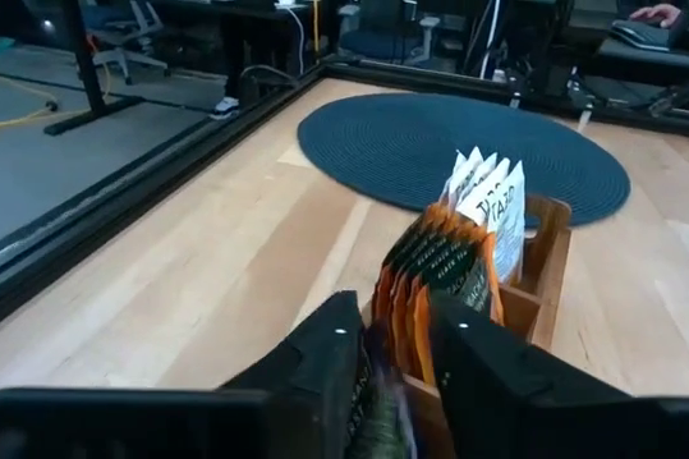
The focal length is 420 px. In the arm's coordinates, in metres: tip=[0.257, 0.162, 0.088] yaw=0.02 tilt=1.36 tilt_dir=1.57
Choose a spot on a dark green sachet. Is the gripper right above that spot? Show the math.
Dark green sachet: at (381, 402)
Where the gripper would land: (376, 403)
Error right in the picture ≈ 0.002 m
Error up in the picture ≈ 0.001 m
Picture right, in the arm's axes = (cos(yaw), sin(yaw)) = (cos(0.02), sin(0.02)) = (1.000, 0.020)
Picture up, in the arm's axes = (-sin(yaw), cos(yaw)) = (-0.020, 1.000)
Move = error right × picture right + error up × picture up = 0.002 × (1.000, 0.020) + 0.001 × (-0.020, 1.000) = (0.002, 0.001) m
Target = tip + move = (0.257, 0.162) + (0.002, 0.001) = (0.259, 0.163) m
Distance to move = √(0.002² + 0.001²) = 0.002 m
Lined up (within 0.02 m)? 0.002 < 0.02, so yes
